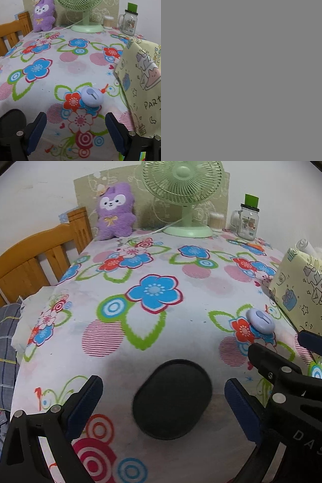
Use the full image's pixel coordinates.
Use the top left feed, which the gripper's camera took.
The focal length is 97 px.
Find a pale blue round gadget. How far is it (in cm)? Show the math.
Position in the image: (92, 97)
Edges: (80, 95), (103, 99)
Size in the image = √((103 - 80)² + (99 - 95)²) = 23 px
True size ≈ 4.1 cm
Distance = focal length × true size / size in the image = 97 × 4.1 / 23 = 17.3 cm
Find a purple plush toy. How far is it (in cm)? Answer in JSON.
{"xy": [43, 15], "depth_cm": 38.4}
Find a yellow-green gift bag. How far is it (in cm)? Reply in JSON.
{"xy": [155, 81], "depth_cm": 8.3}
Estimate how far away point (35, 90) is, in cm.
19.3
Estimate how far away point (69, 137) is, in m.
0.135
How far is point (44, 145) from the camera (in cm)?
12.6
